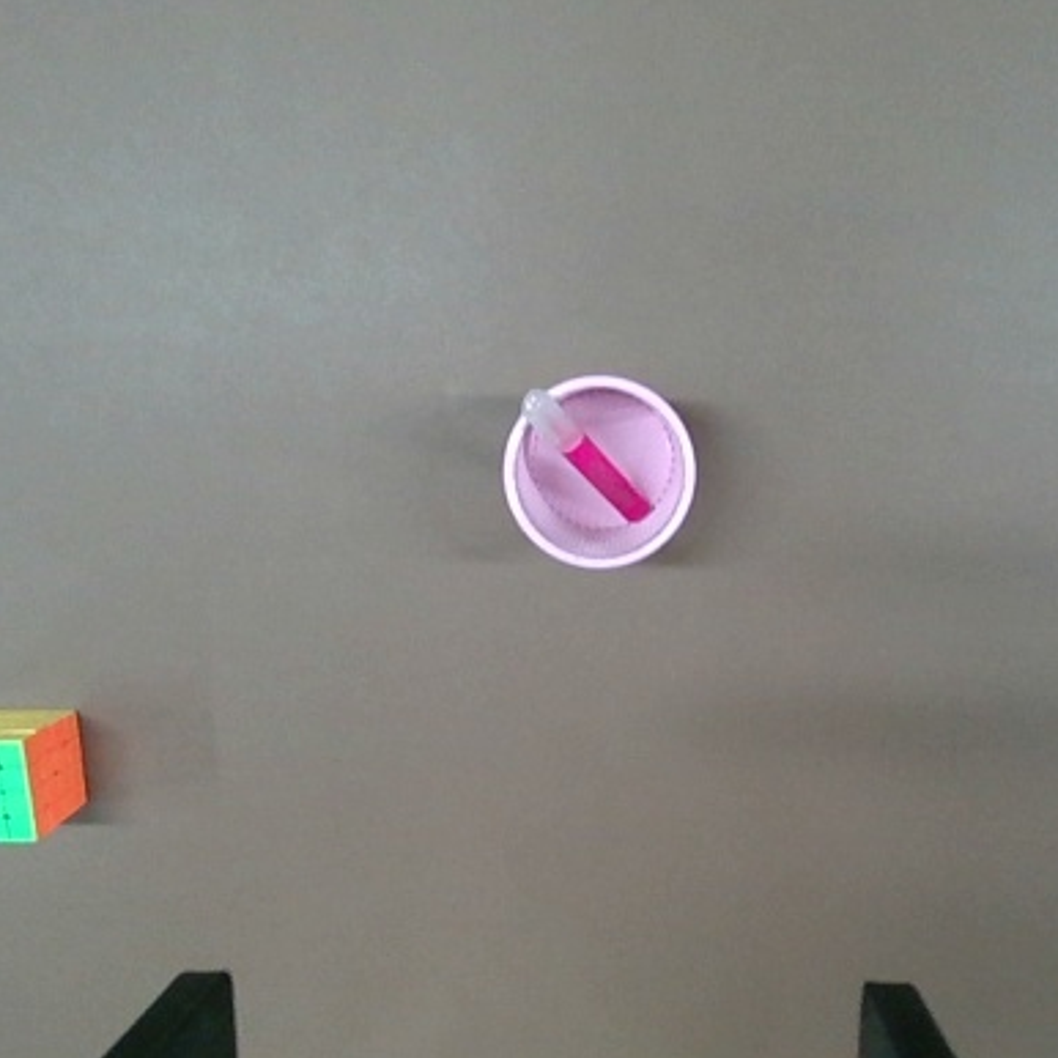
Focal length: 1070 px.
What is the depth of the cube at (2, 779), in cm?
62.1
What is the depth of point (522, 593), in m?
0.612
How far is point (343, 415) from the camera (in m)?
0.589
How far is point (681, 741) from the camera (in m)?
0.631
